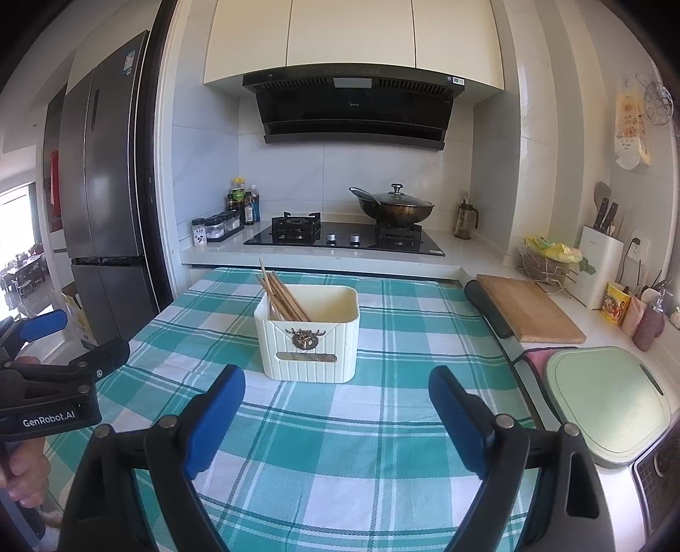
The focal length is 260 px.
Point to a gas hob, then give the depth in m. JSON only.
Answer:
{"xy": [344, 238], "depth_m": 1.037}

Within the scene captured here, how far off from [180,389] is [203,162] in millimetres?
985

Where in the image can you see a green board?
(608,399)

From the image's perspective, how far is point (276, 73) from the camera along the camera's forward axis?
740 mm

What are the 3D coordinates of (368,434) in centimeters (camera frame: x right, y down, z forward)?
(4.8, 20.4, 33.9)

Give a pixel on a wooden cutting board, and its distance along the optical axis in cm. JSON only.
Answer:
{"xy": [531, 314], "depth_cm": 48.2}

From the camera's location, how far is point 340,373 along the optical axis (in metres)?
0.423

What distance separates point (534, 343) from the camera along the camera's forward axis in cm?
40.8

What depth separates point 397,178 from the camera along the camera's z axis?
1.233m

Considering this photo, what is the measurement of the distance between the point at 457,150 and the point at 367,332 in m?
1.156

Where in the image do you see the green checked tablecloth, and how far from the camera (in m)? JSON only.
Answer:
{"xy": [340, 459], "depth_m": 0.301}

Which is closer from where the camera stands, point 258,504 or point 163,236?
point 258,504

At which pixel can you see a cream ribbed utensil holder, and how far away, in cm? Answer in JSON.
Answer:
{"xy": [308, 336], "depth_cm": 38.4}

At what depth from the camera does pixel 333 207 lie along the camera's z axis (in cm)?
133.6

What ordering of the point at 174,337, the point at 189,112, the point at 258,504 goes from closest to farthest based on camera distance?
the point at 258,504 → the point at 174,337 → the point at 189,112

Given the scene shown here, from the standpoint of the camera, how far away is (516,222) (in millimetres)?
786

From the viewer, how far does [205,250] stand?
0.904 m

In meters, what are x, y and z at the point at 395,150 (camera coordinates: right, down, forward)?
(0.305, -0.731, 1.170)

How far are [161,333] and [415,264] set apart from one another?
76.2cm

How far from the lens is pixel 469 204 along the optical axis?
119.6 centimetres

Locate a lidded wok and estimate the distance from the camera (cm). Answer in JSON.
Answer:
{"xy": [395, 208], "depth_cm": 92.0}

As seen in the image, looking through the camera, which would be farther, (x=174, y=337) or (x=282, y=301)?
(x=174, y=337)

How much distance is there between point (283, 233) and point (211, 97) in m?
0.769
